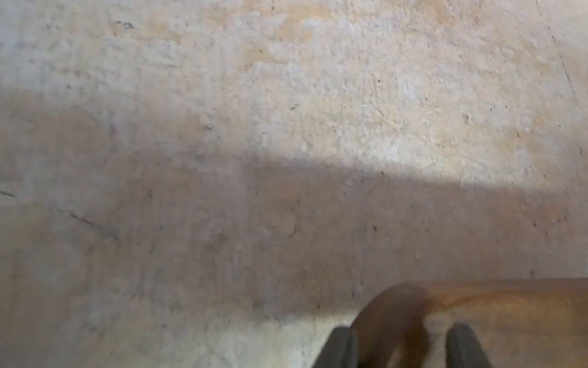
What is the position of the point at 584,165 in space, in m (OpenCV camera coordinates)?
(0.254, -0.011, 0.296)

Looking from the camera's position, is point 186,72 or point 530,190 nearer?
point 186,72

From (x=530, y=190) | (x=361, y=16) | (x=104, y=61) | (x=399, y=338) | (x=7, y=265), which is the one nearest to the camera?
(x=399, y=338)

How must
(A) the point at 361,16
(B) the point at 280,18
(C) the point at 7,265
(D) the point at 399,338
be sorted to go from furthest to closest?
(A) the point at 361,16 > (B) the point at 280,18 > (C) the point at 7,265 > (D) the point at 399,338

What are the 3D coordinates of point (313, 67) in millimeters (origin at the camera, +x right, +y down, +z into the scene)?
(11, -59, 213)

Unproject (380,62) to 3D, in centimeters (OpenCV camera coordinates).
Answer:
(5.3, -7.0, 23.2)

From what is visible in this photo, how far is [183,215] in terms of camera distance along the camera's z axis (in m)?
0.175

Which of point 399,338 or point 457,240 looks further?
point 457,240

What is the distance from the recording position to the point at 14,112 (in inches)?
6.45

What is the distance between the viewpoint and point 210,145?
7.26 inches

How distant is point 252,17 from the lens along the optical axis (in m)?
0.207

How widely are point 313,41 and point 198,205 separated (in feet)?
0.336

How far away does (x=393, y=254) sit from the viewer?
204 mm

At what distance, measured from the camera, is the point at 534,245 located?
24.7cm

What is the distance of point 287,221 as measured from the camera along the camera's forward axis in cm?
18.9

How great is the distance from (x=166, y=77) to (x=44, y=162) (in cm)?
5.1

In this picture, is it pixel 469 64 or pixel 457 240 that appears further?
pixel 469 64

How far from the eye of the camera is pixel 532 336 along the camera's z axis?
11.1 centimetres

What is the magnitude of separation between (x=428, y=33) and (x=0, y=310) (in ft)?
0.809

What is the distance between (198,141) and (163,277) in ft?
0.168

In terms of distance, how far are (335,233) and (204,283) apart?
5.9 centimetres

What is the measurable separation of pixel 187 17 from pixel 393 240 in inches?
5.67

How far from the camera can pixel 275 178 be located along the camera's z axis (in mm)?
191
